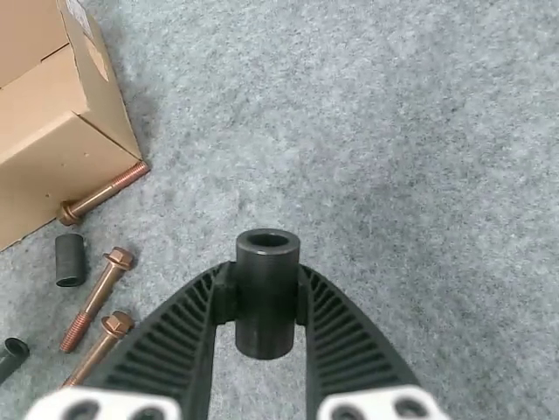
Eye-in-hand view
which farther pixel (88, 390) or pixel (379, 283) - Pixel (379, 283).
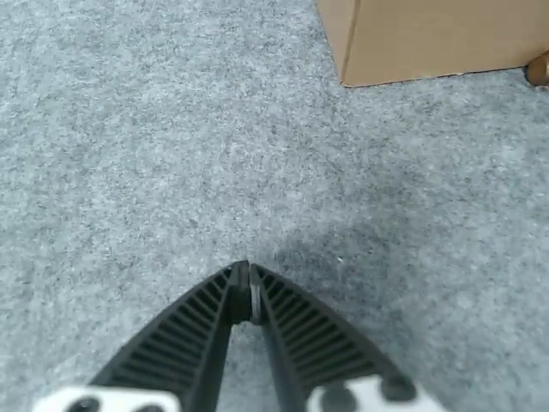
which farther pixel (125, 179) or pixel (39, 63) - Pixel (39, 63).
